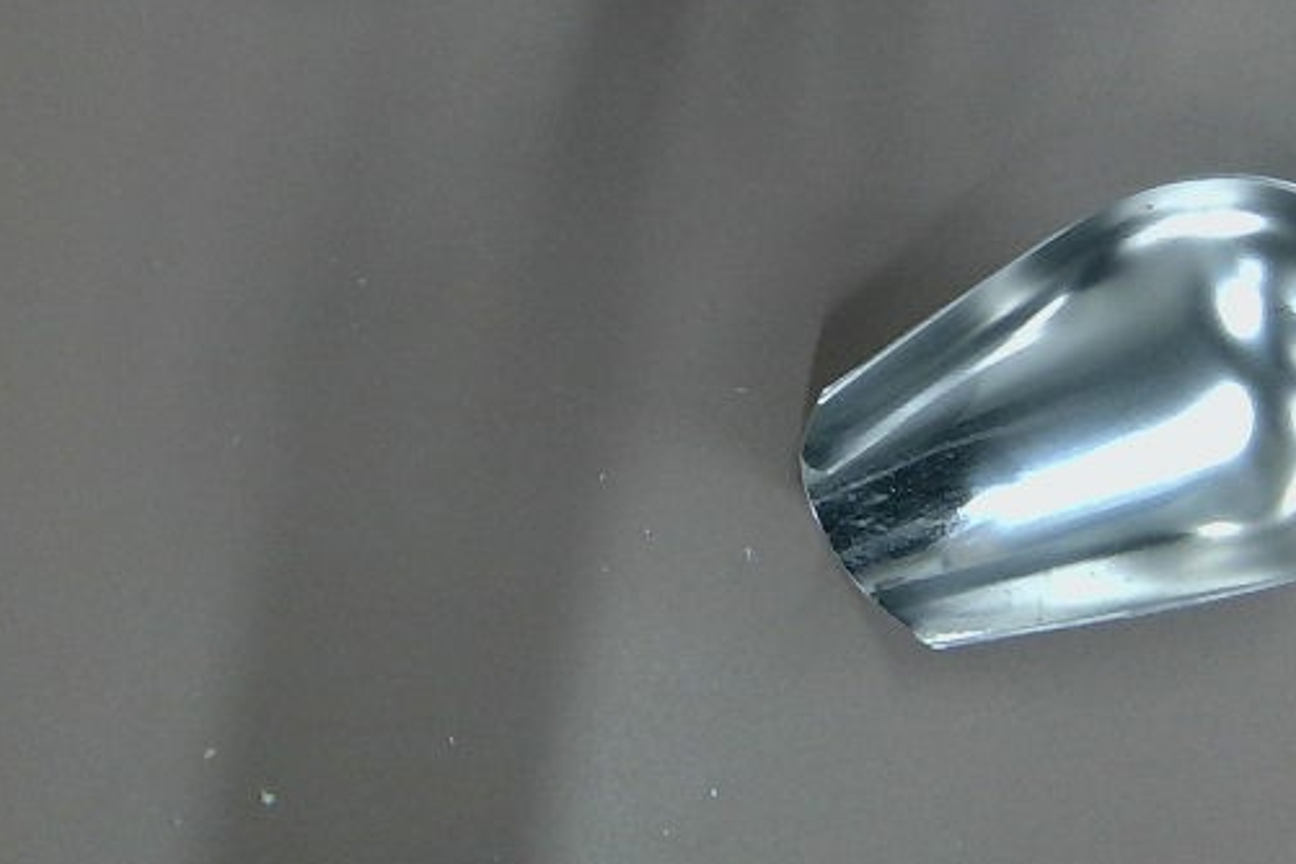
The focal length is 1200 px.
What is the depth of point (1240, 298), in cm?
29.4
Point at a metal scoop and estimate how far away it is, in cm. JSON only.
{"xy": [1129, 417], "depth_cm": 30.0}
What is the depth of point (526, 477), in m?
0.321
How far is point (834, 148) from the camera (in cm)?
32.2
